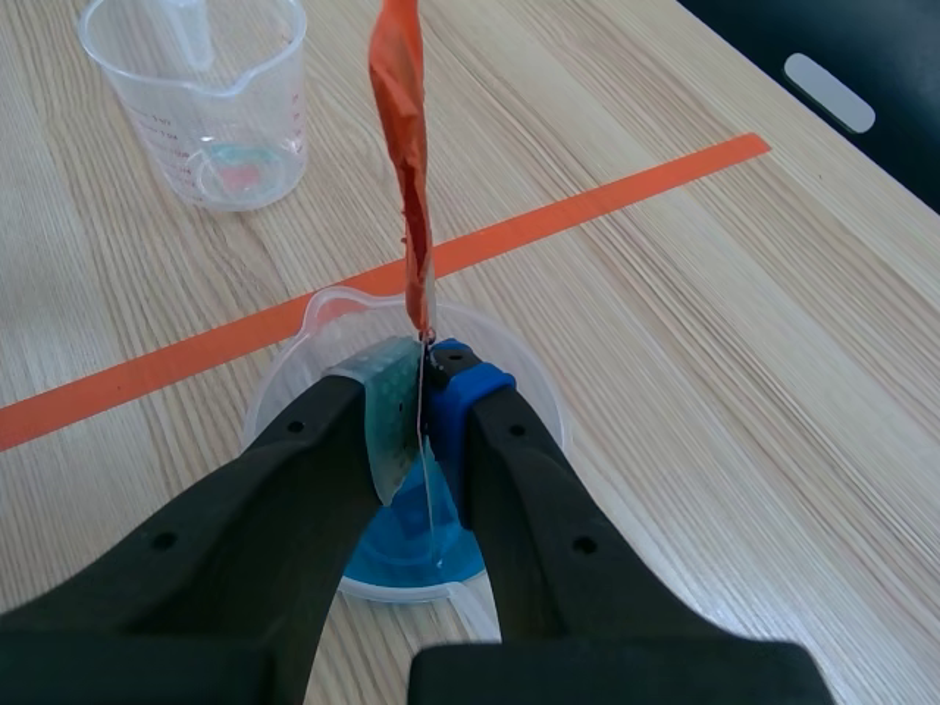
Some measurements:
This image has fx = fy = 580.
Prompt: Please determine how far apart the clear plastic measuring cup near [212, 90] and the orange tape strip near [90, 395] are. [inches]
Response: 6

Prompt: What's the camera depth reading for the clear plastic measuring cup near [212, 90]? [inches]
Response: 9

